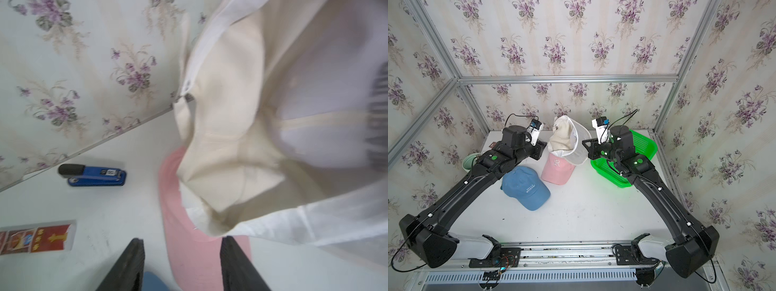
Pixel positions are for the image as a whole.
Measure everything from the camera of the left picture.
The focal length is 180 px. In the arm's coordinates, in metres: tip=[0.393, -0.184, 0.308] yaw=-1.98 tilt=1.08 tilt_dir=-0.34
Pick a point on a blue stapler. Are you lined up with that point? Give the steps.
Blue stapler: at (94, 175)
Where the gripper would land if lowered vertically: (202, 266)
Error right in the image ≈ -0.244 m
Error up in the image ≈ 0.170 m
Image right, in the arm's axes = (cos(yaw), sin(yaw)) = (cos(-1.98), sin(-1.98)) = (-0.398, -0.917)
Image up, in the arm's axes = (-sin(yaw), cos(yaw)) = (0.917, -0.398)
Move = error right * image right + error up * image up = -0.244 * (-0.398, -0.917) + 0.170 * (0.917, -0.398) = (0.253, 0.156) m
New position = tip + move = (0.393, -0.184) + (0.253, 0.156) = (0.646, -0.028) m
Length of the move = sqrt(0.253^2 + 0.156^2) = 0.297 m
Lined up (within 0.02 m)? 0.297 >= 0.02, so no
